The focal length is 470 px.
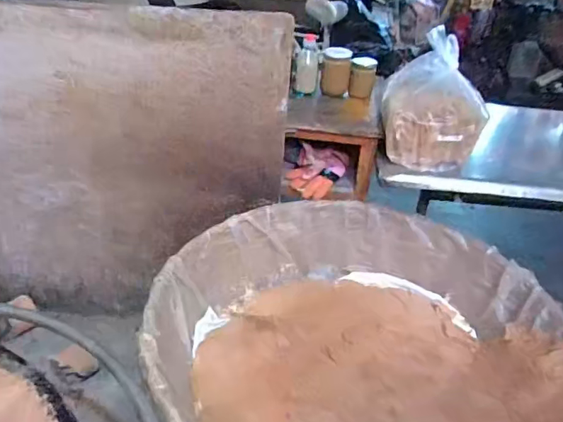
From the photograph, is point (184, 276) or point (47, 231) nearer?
point (184, 276)

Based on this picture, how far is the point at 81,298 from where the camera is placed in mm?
1352

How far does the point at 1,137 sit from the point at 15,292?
459 millimetres

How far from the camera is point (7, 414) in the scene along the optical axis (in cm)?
55.0

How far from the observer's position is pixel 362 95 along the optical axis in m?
1.29

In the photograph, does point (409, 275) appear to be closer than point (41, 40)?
No

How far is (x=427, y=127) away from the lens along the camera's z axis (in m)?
1.05

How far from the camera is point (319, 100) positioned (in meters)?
1.21

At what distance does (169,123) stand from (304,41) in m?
0.41

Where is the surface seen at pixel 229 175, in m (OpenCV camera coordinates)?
(-0.131, -0.088, 1.192)

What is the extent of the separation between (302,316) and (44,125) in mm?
784

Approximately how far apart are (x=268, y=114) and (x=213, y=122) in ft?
0.44

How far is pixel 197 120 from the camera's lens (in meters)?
1.12

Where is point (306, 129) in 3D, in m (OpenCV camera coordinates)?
(0.058, -0.189, 1.106)

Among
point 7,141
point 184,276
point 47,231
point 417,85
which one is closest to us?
point 184,276

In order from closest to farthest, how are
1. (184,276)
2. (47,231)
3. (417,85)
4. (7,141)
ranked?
(184,276)
(417,85)
(7,141)
(47,231)

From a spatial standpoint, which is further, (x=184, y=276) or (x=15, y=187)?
(x=15, y=187)

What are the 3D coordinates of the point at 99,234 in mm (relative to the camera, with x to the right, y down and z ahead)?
(-512, 67, 1303)

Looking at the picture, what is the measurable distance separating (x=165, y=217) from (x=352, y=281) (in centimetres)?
51.9

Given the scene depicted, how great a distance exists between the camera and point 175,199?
123.5cm

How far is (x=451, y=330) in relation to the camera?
1.06m

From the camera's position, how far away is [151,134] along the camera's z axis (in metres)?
1.16

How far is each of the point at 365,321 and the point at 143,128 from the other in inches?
27.62
